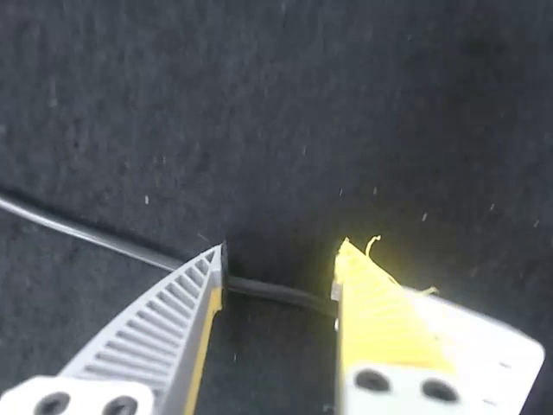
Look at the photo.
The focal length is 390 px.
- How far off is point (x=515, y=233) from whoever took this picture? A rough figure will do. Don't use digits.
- fourteen centimetres
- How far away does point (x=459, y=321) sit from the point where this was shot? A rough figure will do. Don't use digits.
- eleven centimetres
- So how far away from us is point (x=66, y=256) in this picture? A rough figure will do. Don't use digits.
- twelve centimetres
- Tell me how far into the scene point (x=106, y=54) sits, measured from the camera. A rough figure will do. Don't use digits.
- twelve centimetres
